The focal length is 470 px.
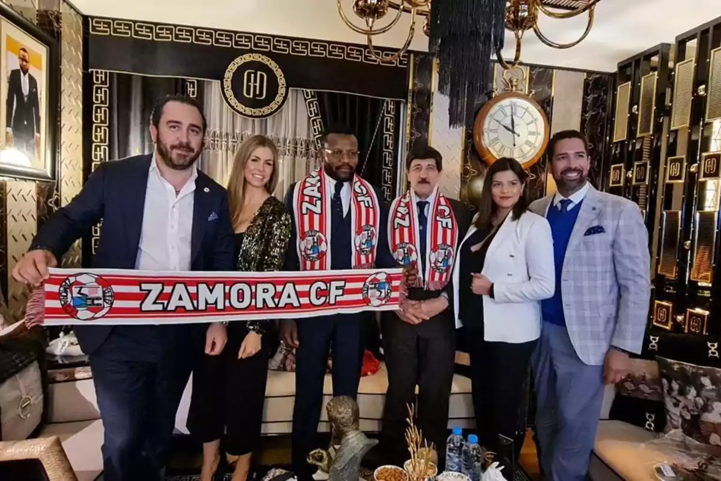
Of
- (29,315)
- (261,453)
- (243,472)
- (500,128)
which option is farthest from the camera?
(500,128)

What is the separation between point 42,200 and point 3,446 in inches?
76.7

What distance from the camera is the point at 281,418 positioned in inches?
103

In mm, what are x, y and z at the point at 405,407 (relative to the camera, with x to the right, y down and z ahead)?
(236, 869, 2438)

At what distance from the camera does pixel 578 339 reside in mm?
2082

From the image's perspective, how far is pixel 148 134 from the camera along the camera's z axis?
3545mm

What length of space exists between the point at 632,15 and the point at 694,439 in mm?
2532

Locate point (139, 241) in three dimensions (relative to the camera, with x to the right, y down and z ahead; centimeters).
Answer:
(-88, 0, 187)

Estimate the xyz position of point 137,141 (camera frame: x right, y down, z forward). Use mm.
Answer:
(-1699, -752, 3561)

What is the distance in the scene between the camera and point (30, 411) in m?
2.04

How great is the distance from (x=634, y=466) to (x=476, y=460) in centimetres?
74

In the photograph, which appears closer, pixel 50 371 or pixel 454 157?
pixel 50 371

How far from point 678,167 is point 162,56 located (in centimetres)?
386

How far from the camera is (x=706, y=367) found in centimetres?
217

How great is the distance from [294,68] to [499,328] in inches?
102

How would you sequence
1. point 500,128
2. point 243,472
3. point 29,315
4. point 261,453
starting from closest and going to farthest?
point 29,315 < point 243,472 < point 261,453 < point 500,128

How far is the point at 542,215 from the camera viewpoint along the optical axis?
2.34 meters

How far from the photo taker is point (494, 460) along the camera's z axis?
1.81 metres

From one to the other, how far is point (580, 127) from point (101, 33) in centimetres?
394

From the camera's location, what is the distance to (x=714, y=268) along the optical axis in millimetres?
3049

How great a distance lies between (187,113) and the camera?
1.86 metres

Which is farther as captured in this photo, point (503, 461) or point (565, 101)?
point (565, 101)

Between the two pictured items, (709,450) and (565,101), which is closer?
(709,450)
